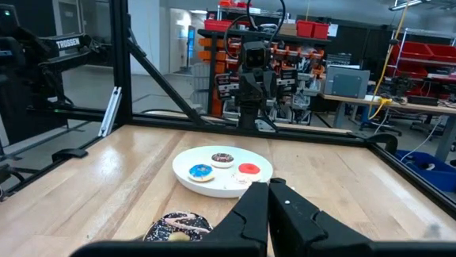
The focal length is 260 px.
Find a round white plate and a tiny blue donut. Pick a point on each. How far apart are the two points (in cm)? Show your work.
Round white plate: pixel (222, 187), depth ≈ 43.8 cm
Tiny blue donut: pixel (201, 170), depth ≈ 46.8 cm
Gap in the image plane ≈ 4.7 cm
Depth gap = 46.8 - 43.8 = 3.0 cm
Straight-line distance = sqrt(gap in the image plane^2 + depth gap^2) = sqrt(4.7^2 + 3.0^2) = 5.6 cm
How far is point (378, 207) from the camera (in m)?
0.446
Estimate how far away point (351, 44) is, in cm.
358.8
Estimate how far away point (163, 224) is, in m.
0.283
